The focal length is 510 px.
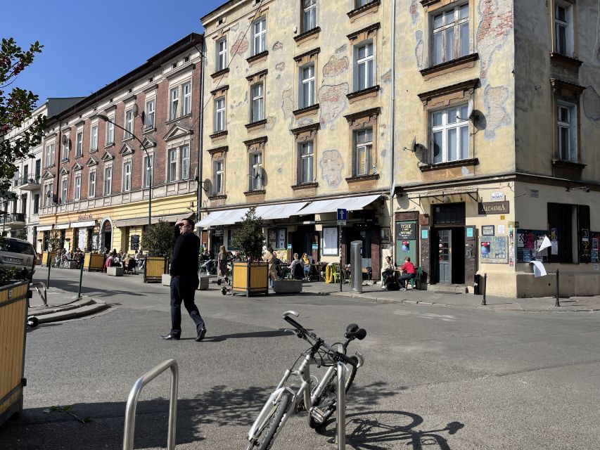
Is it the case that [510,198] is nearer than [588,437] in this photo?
No

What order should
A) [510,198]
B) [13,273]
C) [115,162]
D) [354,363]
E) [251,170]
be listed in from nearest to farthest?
1. [354,363]
2. [13,273]
3. [510,198]
4. [251,170]
5. [115,162]

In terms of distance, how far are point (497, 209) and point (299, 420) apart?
565 inches

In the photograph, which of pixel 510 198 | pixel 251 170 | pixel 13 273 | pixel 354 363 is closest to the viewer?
pixel 354 363

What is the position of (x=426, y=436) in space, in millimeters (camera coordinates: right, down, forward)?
(1048, 1756, 4227)

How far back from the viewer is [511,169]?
55.2ft

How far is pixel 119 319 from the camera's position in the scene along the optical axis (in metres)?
10.8

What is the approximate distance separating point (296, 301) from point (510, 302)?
642 centimetres

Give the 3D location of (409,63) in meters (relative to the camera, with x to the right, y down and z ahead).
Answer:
(4.34, -6.43, 20.33)

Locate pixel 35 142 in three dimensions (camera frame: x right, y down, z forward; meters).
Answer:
(-2.37, -0.74, 4.57)

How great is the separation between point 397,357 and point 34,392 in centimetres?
455

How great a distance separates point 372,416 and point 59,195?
52.0m

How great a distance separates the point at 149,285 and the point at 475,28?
15.8m

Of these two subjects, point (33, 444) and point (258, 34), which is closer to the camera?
point (33, 444)

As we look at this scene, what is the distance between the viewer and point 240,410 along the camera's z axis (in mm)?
4883

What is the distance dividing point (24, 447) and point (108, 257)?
2774 cm

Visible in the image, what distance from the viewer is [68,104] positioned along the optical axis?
186 ft

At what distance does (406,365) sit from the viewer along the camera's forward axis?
6.73m

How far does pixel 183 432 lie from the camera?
14.1ft

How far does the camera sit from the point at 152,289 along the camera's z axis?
19.0 m

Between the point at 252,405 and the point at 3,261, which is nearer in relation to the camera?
the point at 252,405

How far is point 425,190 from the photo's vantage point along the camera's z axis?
1927 centimetres

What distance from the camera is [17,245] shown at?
21.0m
